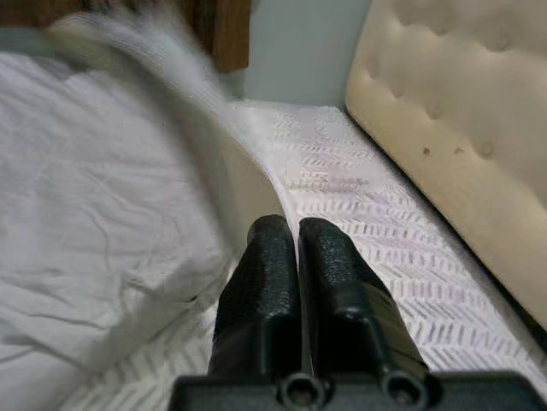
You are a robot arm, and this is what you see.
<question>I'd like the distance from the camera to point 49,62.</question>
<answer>Roughly 929 mm</answer>
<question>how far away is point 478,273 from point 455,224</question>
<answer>Roughly 87 mm</answer>
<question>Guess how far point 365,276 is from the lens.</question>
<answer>Roughly 70 mm</answer>
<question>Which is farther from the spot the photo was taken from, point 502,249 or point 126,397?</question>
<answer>Point 502,249</answer>
